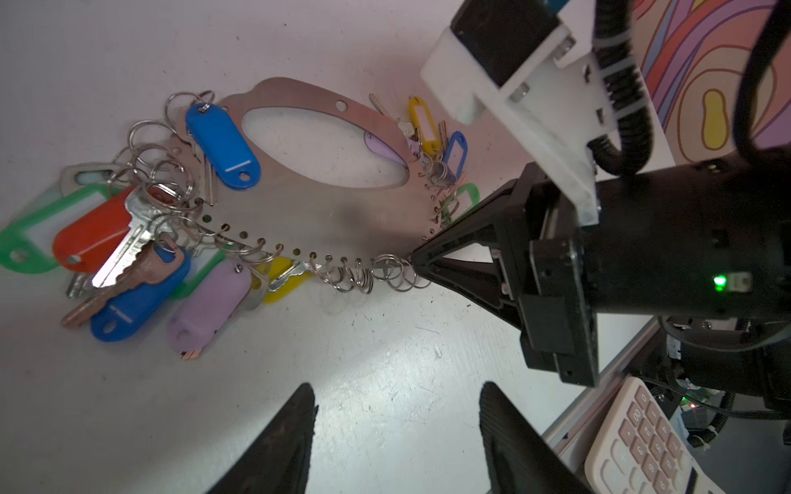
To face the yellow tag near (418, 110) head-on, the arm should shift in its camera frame up.
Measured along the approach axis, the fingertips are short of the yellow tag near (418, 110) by 19.4 centimeters.
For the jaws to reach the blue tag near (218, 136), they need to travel 10.0 centimeters left, 6.8 centimeters up and 10.6 centimeters forward.
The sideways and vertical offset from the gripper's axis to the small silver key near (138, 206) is 12.7 centimeters left and 4.1 centimeters up.
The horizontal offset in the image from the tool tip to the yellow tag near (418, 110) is 2.0 centimeters right.
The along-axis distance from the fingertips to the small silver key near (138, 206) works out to 7.0 centimeters.
